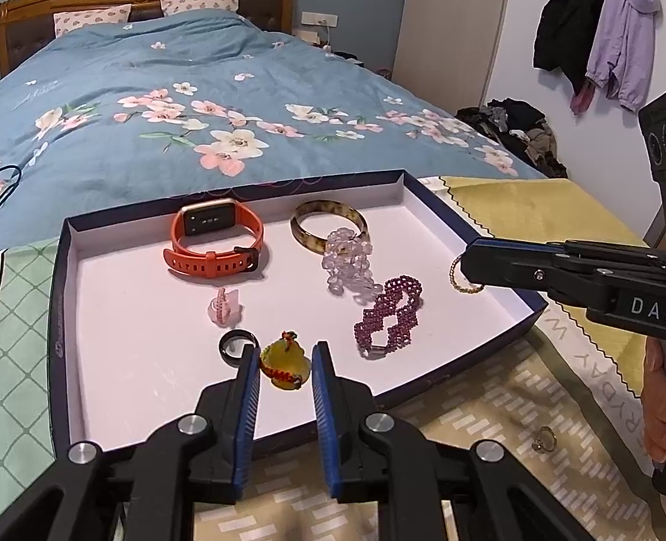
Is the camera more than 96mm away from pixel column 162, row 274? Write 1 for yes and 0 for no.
1
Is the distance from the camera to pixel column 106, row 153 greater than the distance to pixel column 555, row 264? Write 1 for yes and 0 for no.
1
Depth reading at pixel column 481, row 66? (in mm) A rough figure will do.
approximately 1747mm
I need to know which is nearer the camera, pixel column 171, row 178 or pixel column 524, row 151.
pixel column 171, row 178
